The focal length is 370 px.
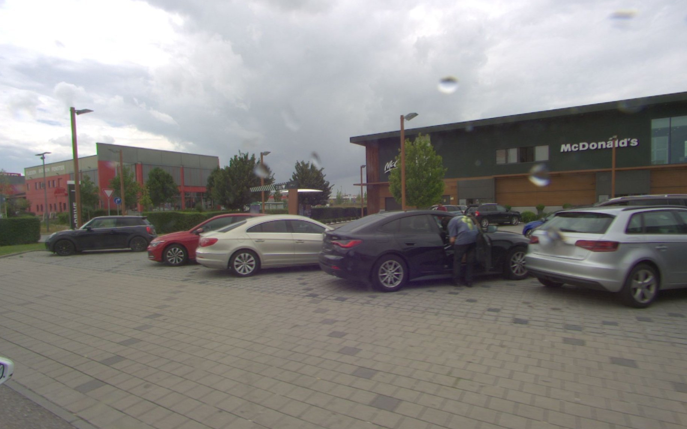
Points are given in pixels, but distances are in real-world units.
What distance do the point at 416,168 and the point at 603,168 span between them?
2353cm

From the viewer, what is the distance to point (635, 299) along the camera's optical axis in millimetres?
5188

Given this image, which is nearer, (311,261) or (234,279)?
(234,279)

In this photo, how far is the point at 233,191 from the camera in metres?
32.1

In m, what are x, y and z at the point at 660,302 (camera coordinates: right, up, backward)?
(4.88, -1.30, -5.72)

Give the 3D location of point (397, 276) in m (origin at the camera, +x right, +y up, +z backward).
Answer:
(0.99, -1.10, -6.75)

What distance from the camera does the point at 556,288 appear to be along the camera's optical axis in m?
6.69

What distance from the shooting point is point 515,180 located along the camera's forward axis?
36021mm

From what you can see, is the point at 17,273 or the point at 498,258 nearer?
the point at 498,258

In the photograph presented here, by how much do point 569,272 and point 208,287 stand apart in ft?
21.4

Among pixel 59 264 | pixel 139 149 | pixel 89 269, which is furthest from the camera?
pixel 139 149

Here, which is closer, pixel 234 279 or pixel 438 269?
pixel 438 269

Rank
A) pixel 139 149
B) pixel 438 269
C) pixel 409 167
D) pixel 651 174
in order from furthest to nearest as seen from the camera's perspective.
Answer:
pixel 139 149
pixel 651 174
pixel 409 167
pixel 438 269

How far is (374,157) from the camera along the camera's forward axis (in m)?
43.6

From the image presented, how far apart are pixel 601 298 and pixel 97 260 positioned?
13.8 meters

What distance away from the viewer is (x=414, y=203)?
19310mm

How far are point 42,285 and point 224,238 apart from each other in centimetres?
407

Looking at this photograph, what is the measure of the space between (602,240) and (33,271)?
1316cm

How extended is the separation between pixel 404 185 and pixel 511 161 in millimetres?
22858

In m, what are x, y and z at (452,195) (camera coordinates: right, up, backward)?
(11.51, 1.94, -39.15)

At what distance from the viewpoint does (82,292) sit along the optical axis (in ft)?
23.8

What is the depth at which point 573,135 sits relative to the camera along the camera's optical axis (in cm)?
3346

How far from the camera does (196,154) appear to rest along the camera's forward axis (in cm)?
7299
